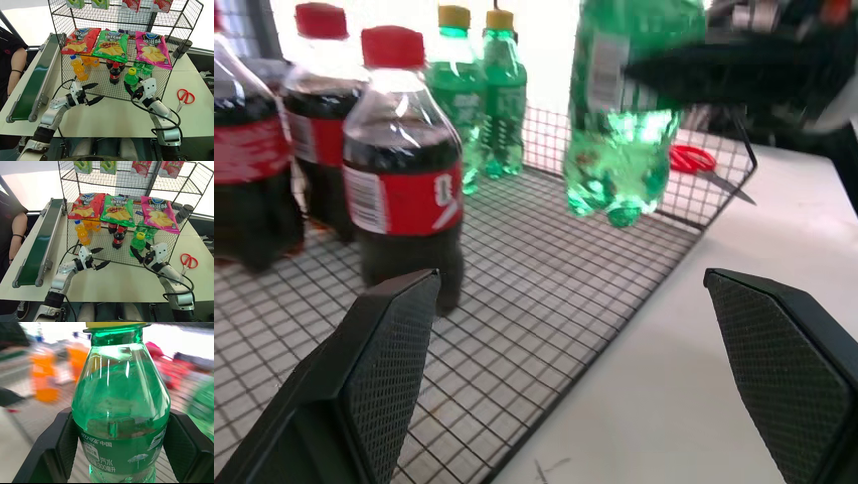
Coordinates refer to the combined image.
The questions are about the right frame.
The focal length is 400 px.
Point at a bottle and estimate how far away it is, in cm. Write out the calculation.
Position in the image: (618, 122)
Endpoints: (569, 102), (680, 115)
Size in pixels = sqrt((680 - 569)^2 + (115 - 102)^2) = 112 px
Physical size: about 5.4 cm
Distance = focal length * physical size / size in pixels = 400 * 5.4 / 112 = 19.3 cm
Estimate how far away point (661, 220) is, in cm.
37.9
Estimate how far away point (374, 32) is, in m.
0.178
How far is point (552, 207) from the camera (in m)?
0.385
